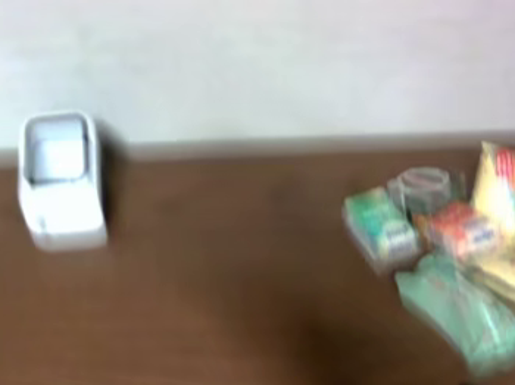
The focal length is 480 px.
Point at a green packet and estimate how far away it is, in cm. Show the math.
Position in the image: (483, 329)
Opposite edges: (443, 335), (486, 292)
Span in pixels = sqrt((486 - 443)^2 + (335 - 292)^2) = 61 px
True span ≈ 5.5 cm
Distance from the camera = focal length * true span / span in pixels = 480 * 5.5 / 61 = 43.3 cm
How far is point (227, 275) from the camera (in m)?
0.52
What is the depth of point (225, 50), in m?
0.53
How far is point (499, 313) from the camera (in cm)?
43.1
